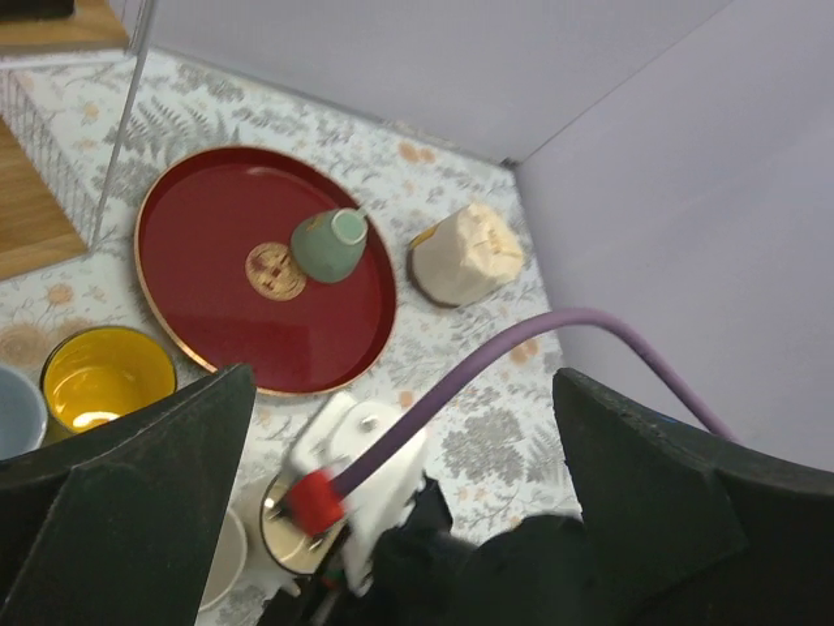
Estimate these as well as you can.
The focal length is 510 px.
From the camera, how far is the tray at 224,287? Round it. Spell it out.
twenty-one inches
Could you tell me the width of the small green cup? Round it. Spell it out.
three inches
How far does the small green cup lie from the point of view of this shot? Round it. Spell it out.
twenty-three inches
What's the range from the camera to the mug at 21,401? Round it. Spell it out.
thirteen inches
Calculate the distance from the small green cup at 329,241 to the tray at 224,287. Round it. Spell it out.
five inches
